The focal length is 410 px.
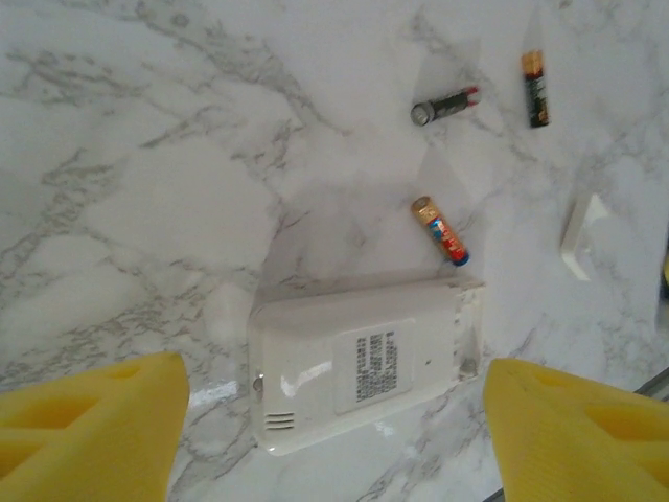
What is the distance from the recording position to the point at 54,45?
0.108 m

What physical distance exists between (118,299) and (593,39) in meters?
0.344

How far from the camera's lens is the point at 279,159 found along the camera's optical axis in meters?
0.150

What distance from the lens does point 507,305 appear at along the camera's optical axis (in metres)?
0.247

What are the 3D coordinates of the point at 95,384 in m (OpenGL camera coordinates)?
(-0.044, -0.025, -0.075)

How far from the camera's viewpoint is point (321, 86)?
0.519 feet

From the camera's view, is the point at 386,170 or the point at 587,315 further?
the point at 587,315

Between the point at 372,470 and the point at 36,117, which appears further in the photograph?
the point at 372,470

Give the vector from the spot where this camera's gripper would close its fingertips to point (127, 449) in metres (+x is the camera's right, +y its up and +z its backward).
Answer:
(-0.037, -0.005, 0.025)

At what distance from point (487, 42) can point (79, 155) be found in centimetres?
20.4

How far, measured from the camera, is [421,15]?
0.187 meters

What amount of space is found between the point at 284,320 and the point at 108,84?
0.295 ft

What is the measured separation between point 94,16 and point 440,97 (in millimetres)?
147

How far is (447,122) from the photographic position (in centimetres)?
20.3

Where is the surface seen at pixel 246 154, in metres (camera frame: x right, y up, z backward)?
(-0.030, 0.033, -0.142)

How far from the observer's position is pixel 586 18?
0.283 meters

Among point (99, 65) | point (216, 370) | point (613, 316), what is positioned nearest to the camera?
point (99, 65)

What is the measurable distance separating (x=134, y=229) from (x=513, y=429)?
0.112 metres

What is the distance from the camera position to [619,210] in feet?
1.117

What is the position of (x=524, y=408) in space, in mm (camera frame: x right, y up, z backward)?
(36, -30, -77)

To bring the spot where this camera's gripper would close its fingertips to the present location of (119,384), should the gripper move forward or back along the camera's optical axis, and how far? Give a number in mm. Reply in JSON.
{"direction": "back", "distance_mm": 20}

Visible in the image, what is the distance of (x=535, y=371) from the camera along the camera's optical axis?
0.082 m

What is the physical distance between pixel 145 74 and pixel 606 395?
0.458ft

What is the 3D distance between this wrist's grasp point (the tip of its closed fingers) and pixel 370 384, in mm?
70

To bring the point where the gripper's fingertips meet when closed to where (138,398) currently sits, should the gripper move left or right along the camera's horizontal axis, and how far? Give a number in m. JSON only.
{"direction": "left", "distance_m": 0.037}

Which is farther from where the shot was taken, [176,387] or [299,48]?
[299,48]

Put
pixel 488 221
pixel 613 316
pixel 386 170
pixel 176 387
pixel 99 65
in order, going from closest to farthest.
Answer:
pixel 176 387 < pixel 99 65 < pixel 386 170 < pixel 488 221 < pixel 613 316
